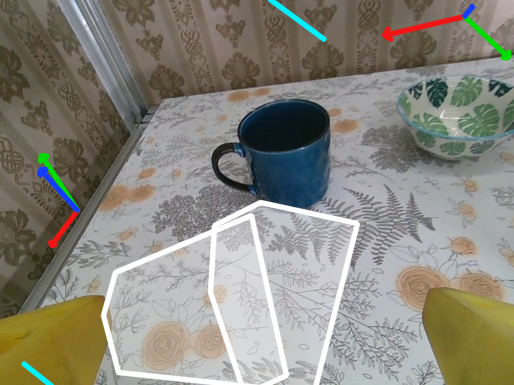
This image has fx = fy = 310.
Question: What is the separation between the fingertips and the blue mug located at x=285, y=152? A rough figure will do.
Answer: About 188 millimetres from the blue mug located at x=285, y=152.

